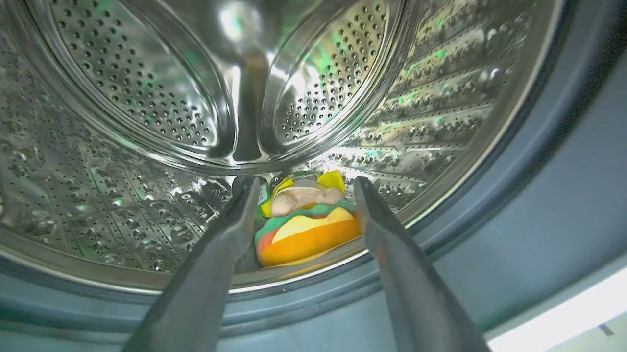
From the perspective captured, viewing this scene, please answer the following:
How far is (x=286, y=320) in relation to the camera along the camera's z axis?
0.19 metres

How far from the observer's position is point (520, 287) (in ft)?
0.45

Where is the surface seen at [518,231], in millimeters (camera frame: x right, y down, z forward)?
(128, 39, 144)

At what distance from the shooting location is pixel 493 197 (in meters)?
0.16

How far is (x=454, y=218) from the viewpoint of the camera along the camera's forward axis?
0.577ft

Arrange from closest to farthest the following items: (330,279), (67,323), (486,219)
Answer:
(67,323), (486,219), (330,279)

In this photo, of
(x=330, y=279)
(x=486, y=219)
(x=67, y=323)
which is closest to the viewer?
(x=67, y=323)

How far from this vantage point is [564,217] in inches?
4.87

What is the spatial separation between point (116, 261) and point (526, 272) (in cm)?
26.6

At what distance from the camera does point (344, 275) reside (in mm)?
215

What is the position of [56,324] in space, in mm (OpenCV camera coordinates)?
(-131, 80, 115)

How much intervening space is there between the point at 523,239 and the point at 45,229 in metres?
0.29

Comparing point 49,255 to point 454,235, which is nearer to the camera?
point 49,255

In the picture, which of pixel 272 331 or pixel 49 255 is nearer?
pixel 49 255

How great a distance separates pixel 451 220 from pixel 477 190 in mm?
29

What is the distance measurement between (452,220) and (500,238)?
31mm

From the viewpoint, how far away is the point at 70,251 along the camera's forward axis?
0.15m

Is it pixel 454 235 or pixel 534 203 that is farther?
pixel 454 235

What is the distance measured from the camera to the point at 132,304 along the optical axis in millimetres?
154

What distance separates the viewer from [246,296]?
0.20 metres

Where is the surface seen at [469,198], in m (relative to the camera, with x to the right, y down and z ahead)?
(0.113, 0.021, 0.169)

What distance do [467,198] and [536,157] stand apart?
0.05m

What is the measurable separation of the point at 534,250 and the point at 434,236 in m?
0.06
